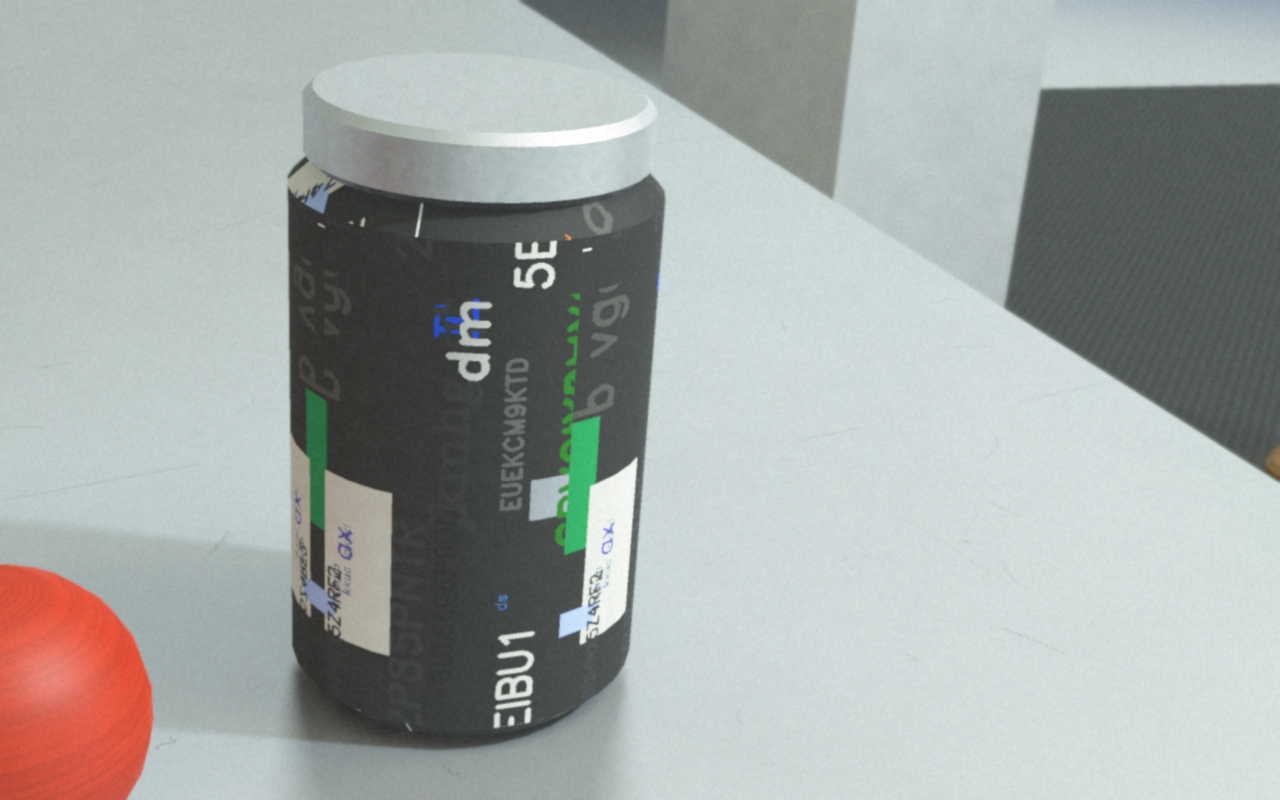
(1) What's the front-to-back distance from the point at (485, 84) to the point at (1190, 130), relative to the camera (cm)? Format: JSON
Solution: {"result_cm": 468.1}
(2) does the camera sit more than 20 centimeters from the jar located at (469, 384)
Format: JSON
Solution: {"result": true}
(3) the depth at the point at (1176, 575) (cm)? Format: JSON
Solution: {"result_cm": 47.0}
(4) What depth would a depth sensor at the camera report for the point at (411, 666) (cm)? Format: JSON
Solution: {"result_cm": 36.3}
